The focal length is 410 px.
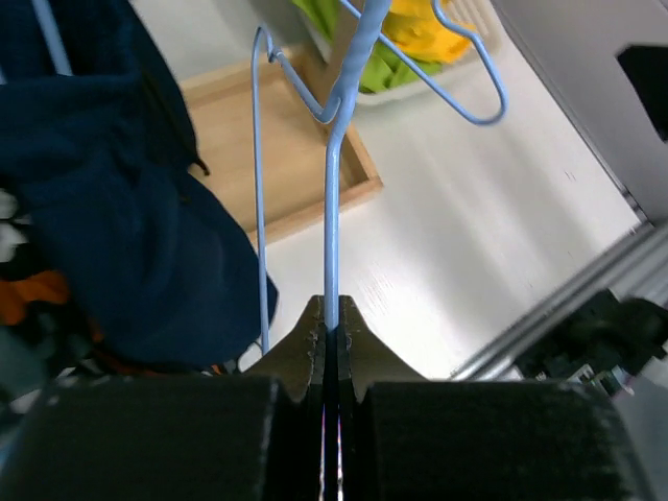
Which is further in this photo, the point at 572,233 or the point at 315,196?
the point at 572,233

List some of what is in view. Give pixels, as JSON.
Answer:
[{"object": "light blue hanger", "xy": [332, 209]}]

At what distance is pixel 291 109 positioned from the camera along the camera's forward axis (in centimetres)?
59.9

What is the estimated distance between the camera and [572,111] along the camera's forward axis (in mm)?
719

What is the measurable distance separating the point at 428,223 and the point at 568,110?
361 millimetres

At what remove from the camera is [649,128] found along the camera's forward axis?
0.657 metres

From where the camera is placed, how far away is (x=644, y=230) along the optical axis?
27.17 inches

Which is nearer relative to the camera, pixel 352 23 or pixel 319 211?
pixel 352 23

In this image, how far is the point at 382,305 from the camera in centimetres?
57.2

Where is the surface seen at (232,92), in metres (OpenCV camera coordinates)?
(-0.153, -0.234, 0.582)

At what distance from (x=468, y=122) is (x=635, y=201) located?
13.46 inches

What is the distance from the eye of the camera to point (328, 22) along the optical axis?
0.500 m

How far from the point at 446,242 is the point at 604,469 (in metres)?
0.598

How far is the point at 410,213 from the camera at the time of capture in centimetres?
60.7

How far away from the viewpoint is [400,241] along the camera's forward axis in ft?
1.951

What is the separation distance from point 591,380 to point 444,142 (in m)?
0.425

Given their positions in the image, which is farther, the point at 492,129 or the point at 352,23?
the point at 492,129

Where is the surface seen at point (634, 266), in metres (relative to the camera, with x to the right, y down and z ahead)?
(0.488, 0.020, 0.661)
